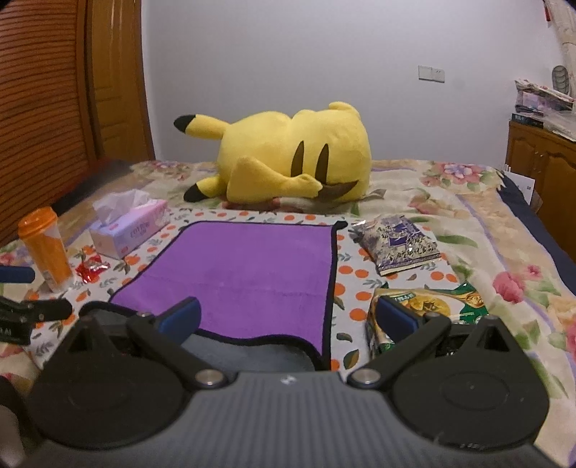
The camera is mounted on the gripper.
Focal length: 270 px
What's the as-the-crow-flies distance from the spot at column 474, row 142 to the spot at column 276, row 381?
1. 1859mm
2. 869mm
1
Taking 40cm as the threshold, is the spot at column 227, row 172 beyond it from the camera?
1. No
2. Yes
2
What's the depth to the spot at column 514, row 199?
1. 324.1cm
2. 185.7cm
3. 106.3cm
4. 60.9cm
4
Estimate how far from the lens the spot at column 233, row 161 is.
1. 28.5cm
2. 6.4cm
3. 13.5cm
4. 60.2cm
4
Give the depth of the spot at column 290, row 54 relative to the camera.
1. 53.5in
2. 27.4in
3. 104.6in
1
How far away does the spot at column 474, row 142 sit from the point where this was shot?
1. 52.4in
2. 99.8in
1
